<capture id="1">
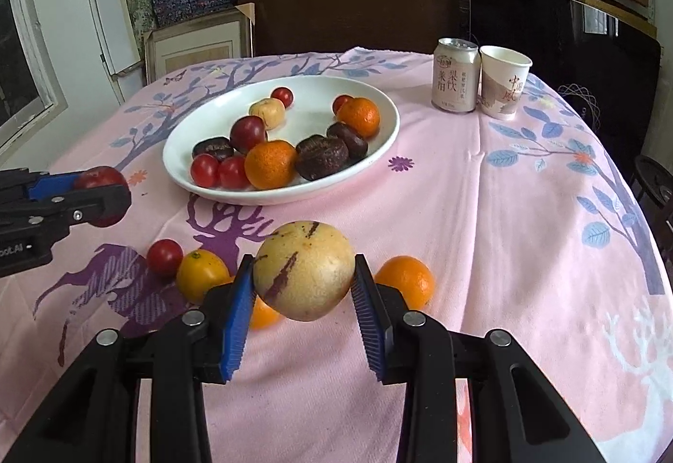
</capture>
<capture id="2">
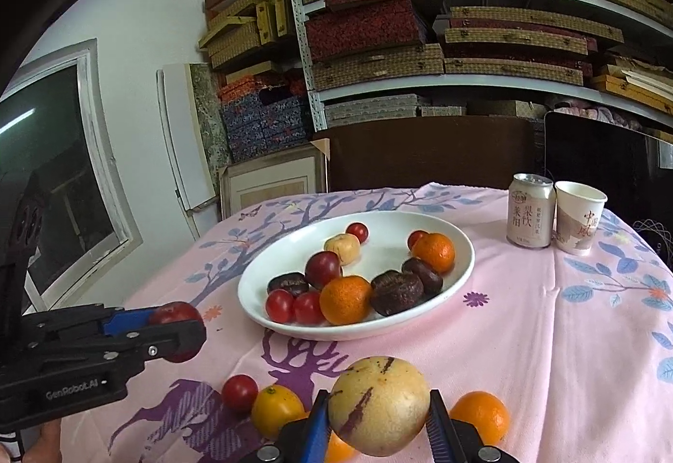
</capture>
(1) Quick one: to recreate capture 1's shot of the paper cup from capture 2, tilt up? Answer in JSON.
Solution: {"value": "no"}
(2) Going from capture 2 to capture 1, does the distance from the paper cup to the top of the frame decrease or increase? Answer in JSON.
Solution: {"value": "decrease"}
